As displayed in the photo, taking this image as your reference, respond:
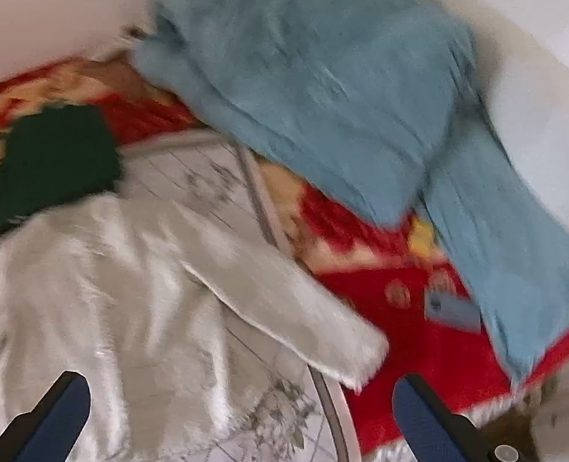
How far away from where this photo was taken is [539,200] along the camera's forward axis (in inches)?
29.81

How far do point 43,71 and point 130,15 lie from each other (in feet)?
1.167

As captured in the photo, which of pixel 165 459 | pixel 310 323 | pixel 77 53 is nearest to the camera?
pixel 165 459

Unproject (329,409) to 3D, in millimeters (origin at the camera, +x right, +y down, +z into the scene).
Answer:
(83, 294, 548)

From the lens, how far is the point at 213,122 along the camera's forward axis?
0.857 metres

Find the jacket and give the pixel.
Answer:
[101,318]

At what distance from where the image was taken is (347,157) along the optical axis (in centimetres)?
75.1

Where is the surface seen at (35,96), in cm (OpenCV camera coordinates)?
(-74.9, -44.8, 87.2)

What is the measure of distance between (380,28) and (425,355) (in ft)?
2.261

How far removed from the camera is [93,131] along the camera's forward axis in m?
0.681

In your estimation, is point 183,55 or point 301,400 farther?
point 183,55

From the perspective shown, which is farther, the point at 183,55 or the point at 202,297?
the point at 183,55

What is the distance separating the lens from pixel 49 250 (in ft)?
1.986

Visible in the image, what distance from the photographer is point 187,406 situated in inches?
19.68

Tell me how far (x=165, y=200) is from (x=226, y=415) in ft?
1.469

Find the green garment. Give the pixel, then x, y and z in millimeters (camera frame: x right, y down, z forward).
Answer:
[55,167], at (-466, -144, 631)

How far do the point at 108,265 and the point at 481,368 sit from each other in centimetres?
77.2

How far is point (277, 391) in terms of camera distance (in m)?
0.552

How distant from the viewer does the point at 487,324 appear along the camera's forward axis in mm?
683
